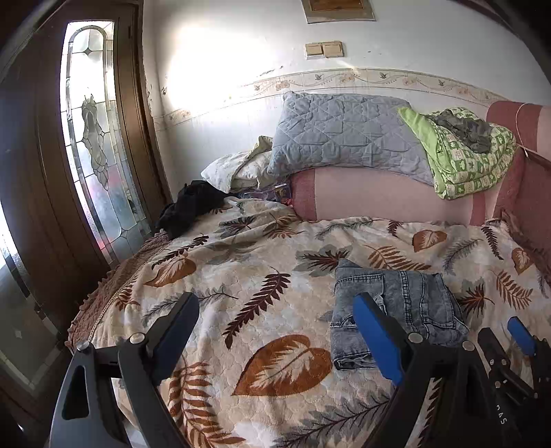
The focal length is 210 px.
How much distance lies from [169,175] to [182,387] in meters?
1.266

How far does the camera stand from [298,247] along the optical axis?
590 mm

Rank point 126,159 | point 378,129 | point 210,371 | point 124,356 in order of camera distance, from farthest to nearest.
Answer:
point 126,159, point 378,129, point 210,371, point 124,356

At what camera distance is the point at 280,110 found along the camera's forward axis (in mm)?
881

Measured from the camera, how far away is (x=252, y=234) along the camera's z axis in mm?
646

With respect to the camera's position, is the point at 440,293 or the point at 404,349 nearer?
the point at 404,349

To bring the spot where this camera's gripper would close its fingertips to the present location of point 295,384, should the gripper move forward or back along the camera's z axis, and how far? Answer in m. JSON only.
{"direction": "forward", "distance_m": 0.119}

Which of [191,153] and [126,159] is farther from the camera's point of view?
[191,153]

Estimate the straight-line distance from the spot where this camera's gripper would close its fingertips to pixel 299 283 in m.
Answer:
0.339

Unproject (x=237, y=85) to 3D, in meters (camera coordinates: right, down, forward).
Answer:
(-0.189, -0.775, 0.868)

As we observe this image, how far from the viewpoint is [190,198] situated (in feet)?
2.626

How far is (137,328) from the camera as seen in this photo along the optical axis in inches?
14.05

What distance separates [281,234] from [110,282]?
22.60 inches

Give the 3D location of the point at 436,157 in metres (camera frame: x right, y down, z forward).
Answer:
(0.504, -0.250, 0.482)

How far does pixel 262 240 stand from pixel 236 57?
0.954 meters

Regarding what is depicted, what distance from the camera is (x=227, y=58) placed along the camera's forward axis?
79.1 cm

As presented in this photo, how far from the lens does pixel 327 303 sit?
39.8 centimetres

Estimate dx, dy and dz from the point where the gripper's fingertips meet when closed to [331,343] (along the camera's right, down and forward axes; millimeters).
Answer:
(87, 127, 156)

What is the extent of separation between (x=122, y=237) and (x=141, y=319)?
31.06 inches

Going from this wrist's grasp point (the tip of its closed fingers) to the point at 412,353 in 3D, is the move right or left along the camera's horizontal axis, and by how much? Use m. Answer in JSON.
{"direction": "right", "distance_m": 0.055}

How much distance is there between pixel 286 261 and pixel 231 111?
0.864 meters

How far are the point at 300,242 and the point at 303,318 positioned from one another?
277 mm

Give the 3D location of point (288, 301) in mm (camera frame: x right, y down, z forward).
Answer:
(29, 131, 418)

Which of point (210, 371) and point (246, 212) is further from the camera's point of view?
point (246, 212)

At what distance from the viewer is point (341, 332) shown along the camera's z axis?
0.960 feet

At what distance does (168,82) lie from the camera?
931 mm

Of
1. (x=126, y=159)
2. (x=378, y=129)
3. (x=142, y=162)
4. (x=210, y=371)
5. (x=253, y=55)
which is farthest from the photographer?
(x=142, y=162)
